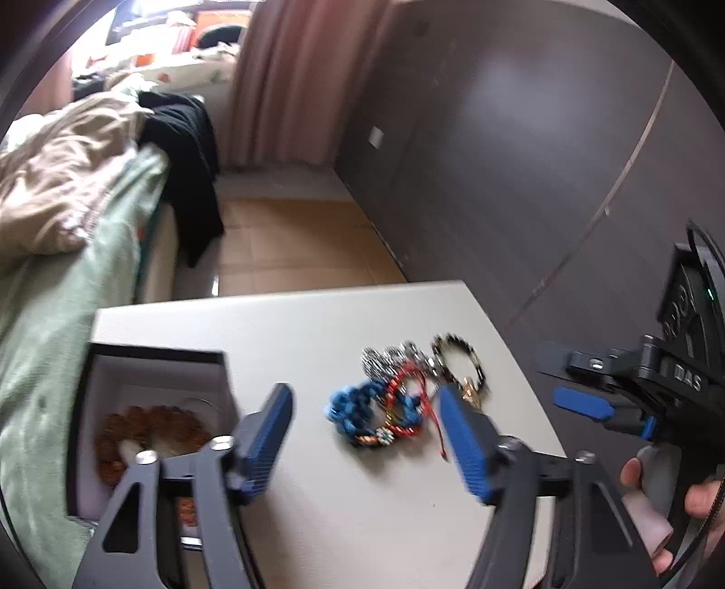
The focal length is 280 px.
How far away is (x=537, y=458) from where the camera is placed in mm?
65

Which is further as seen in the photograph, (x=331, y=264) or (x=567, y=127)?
(x=331, y=264)

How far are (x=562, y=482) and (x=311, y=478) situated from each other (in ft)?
0.53

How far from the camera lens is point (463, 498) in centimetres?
18.3

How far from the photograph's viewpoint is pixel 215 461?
0.205 feet

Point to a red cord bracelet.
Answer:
(408, 399)

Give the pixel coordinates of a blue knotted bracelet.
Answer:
(358,408)

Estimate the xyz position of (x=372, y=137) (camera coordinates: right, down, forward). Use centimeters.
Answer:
(3.5, -84.9, 114.2)

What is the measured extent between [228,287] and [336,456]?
0.76 meters

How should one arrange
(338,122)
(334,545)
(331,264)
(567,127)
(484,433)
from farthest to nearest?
(338,122) > (331,264) > (567,127) > (334,545) > (484,433)

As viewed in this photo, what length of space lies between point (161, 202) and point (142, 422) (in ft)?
2.12

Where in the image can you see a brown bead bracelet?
(154, 424)

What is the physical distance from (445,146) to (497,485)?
96.1cm

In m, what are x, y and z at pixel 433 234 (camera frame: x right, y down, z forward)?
(0.231, -0.272, 0.893)

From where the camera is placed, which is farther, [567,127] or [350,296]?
[567,127]

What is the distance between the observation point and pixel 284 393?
103 mm

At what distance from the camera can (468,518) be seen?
0.17 metres

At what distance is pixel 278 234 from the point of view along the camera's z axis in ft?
3.36

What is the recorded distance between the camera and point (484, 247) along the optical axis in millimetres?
713

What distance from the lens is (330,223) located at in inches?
45.83

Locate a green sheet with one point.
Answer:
(55,295)
